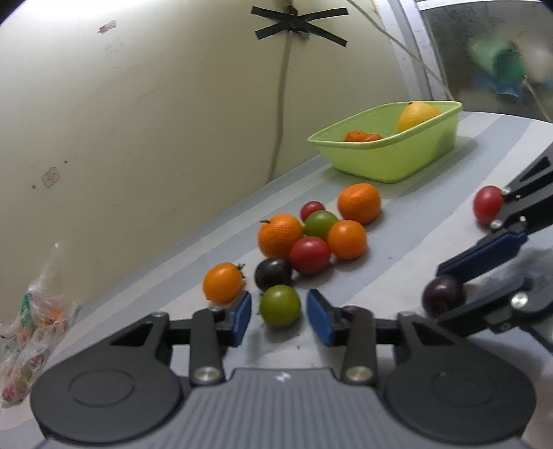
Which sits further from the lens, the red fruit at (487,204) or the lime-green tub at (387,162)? the lime-green tub
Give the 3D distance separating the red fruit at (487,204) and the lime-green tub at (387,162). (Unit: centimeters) 11.6cm
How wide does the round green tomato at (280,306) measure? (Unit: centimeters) 2.6cm
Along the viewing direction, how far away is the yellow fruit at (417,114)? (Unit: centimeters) 24.5cm
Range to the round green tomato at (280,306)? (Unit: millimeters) 155mm
